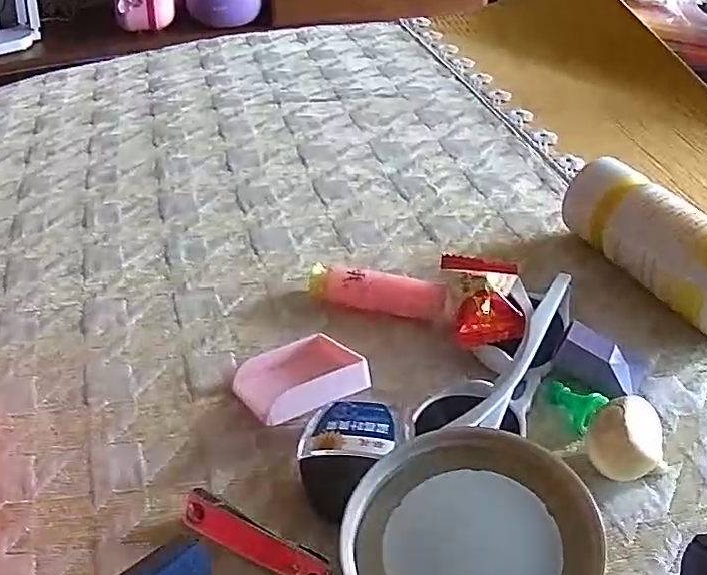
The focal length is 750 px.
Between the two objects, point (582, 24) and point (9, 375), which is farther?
point (582, 24)

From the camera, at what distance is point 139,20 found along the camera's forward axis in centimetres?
160.0

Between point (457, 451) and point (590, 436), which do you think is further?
point (590, 436)

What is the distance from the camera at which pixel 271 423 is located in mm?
258

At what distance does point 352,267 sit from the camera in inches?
14.20

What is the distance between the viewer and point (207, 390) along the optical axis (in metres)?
0.295

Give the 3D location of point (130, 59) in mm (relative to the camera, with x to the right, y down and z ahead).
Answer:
(-192, -195, 603)

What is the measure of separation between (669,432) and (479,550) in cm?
11.2

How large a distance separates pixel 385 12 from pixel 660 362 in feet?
4.922

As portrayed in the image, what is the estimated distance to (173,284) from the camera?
35.0 centimetres

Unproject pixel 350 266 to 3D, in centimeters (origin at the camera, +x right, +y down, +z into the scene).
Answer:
(-0.1, -1.0, 36.1)

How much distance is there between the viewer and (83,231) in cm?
39.0

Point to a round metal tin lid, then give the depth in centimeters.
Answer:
[472,566], 20.3 centimeters

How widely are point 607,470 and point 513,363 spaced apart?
5.3cm

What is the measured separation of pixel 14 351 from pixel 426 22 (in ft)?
1.604

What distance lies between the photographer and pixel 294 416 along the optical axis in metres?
0.260

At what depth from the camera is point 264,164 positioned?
0.443 meters

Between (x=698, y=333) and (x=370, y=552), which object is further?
(x=698, y=333)
